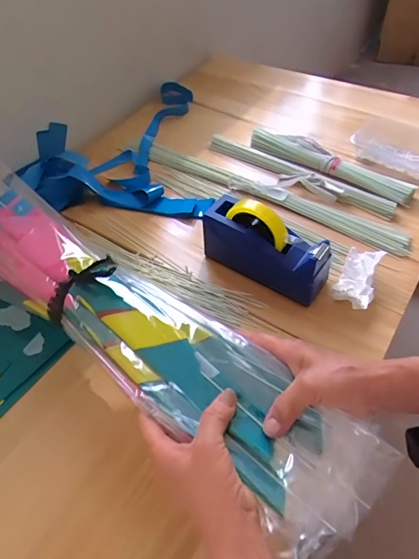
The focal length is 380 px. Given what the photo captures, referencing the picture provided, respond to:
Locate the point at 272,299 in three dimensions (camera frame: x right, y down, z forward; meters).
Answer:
(0.100, 0.031, 0.605)

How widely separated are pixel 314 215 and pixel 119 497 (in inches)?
21.95

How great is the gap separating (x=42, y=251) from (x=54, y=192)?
1.048 ft

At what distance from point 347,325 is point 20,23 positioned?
1.040 meters

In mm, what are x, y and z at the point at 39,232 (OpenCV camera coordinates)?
(-234, -64, 524)

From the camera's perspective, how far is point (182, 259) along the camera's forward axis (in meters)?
0.673

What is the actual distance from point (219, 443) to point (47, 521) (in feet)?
0.905

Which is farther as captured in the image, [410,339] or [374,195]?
[410,339]

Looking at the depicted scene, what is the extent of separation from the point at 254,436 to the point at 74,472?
0.266 m

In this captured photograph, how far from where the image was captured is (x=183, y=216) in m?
0.727

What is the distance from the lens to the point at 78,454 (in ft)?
1.620

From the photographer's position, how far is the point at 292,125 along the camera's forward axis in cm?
93.1

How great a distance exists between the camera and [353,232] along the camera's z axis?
2.231 feet

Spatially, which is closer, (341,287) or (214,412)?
(214,412)

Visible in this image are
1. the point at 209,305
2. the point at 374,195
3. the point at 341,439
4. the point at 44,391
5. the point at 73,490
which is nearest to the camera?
the point at 341,439

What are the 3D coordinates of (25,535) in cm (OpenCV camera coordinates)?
(-21.2, 29.6, 44.0)

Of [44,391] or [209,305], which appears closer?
[44,391]

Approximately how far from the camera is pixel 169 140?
0.922 m

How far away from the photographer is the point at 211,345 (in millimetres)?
406

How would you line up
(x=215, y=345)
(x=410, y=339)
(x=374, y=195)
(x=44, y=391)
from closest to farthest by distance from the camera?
(x=215, y=345) → (x=44, y=391) → (x=374, y=195) → (x=410, y=339)

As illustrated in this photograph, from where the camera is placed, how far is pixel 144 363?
1.322ft

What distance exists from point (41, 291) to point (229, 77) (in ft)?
2.779

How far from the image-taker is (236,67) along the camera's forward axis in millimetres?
1047
